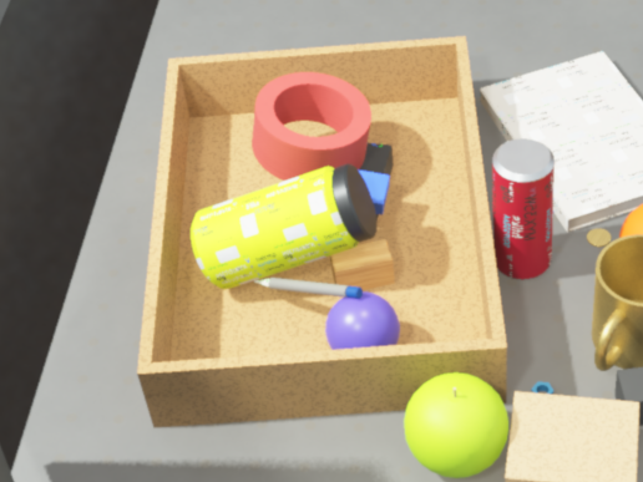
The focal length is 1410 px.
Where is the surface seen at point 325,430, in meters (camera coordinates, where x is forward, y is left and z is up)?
(1.187, -0.004, -0.159)

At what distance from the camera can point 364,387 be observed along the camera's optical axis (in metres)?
1.170

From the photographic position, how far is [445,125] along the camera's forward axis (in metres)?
1.426

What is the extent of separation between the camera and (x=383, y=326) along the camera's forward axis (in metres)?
1.186

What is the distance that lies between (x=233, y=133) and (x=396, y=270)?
258mm

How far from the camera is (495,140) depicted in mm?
1409

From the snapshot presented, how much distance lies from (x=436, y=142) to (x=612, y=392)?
0.345 m

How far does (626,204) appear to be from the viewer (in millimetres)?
1319

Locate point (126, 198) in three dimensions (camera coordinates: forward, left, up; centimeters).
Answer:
(140.0, 19.3, 4.2)

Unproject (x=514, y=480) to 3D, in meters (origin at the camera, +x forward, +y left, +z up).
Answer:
(1.089, -0.149, -0.185)

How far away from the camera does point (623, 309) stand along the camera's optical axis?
3.762ft

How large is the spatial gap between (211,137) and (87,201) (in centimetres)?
33.0

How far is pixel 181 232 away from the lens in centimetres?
135.7

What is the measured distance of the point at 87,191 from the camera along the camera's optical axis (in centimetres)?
172.2

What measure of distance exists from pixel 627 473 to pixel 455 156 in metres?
0.422

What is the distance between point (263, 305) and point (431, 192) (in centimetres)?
20.7

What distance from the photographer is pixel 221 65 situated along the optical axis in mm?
1419

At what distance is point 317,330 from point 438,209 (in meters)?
0.182
